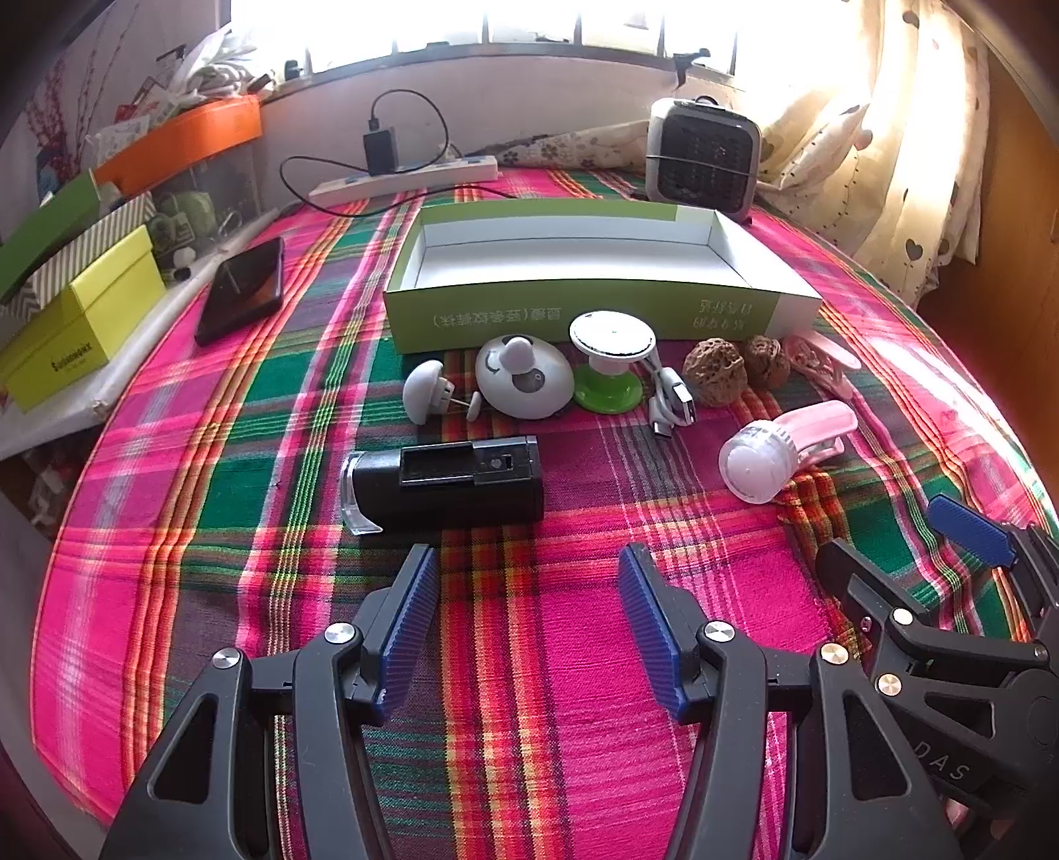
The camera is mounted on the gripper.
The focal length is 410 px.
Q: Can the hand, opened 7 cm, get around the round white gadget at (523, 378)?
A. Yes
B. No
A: A.
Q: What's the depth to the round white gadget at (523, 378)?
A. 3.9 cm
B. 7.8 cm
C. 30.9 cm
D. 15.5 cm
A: D.
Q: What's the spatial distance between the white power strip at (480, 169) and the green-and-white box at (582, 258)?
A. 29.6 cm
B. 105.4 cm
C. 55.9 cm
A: A.
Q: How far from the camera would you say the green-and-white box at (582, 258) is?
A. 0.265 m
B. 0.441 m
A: A.
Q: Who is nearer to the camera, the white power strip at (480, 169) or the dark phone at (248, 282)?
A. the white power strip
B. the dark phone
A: B.
